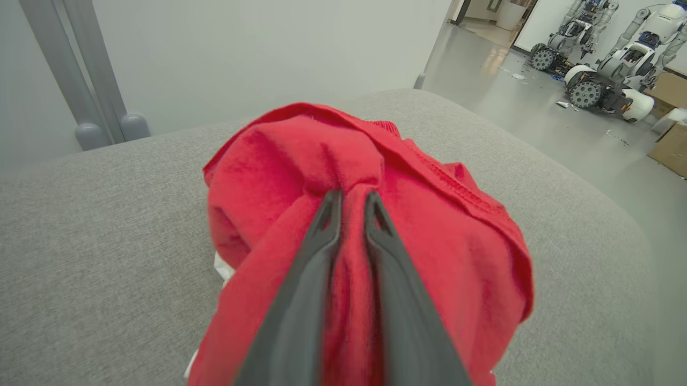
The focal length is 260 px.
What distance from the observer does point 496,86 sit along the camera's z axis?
216.5 cm

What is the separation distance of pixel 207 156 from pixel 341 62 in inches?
22.32

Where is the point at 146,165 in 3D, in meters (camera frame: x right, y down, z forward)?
(-0.174, -0.017, 0.228)

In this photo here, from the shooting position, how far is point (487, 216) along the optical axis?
120 mm

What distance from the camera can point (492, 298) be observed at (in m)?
0.110

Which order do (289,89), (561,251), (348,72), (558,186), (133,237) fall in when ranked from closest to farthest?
(133,237) → (561,251) → (558,186) → (289,89) → (348,72)

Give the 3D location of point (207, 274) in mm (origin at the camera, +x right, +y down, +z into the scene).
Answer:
(-87, 58, 168)

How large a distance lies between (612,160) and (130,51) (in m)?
2.399

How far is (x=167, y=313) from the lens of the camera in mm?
147

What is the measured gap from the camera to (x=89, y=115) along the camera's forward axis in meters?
0.428

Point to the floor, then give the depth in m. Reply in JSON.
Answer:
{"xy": [494, 65], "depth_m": 2.614}

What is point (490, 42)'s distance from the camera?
3.355 m

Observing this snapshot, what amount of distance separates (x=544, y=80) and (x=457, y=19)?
5.625ft

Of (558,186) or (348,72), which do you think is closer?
(558,186)

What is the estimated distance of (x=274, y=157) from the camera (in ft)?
0.364

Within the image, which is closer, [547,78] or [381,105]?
[381,105]

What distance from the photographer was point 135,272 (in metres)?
0.159

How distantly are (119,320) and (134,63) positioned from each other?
0.462m
